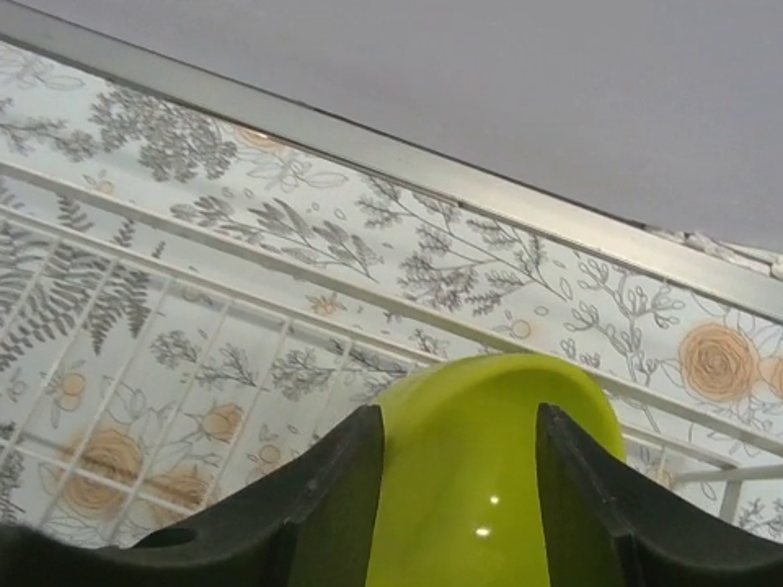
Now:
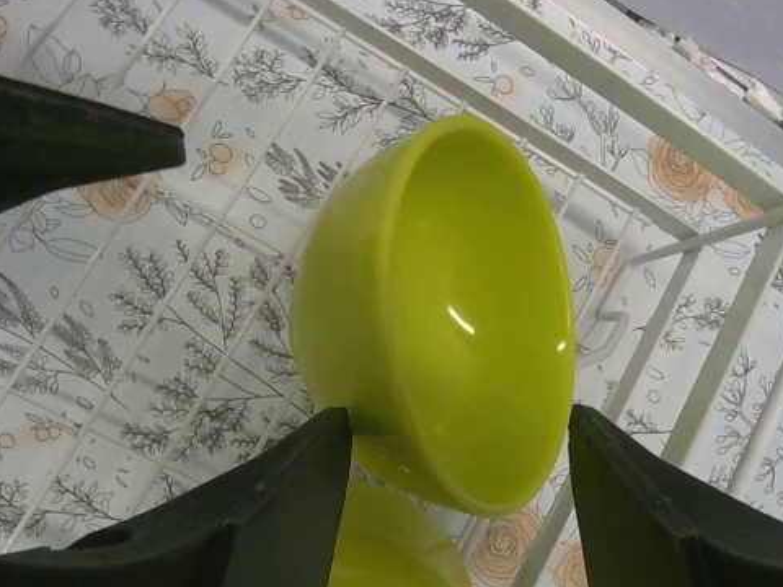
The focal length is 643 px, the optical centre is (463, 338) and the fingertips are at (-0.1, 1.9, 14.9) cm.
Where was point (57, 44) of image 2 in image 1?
[125, 387]
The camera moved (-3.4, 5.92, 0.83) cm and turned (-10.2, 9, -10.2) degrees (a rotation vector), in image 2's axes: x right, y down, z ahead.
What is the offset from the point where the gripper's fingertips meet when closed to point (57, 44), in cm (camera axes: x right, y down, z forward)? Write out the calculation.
Match in image 1: (125, 387)
Lens distortion: small
With the camera's turn undone = (125, 387) rotated by (10.2, -9, 10.2) degrees = (-15, 194)
Parallax in y = 194 - 44 = 150 px
Pixels from centre = 194 - 338 = -144 px
Depth = (focal length * move down - pixels from centre * move ahead) / parallax = (643 * 5.92 - (-144) * 0.83) / 150 = (3806.56 - (-119.52)) / 150 = 3926.08 / 150 = 26.2 cm
Right of the camera ≈ -16.8 cm
Down from the camera ≈ -12.1 cm
Offset = (right, down, depth) - fingertips = (-16.8, -12.1, 26.2) - (-0.1, 1.9, 14.9) = (-16.7, -14.0, 11.3) cm
Would the fingertips close on that exact spot? no
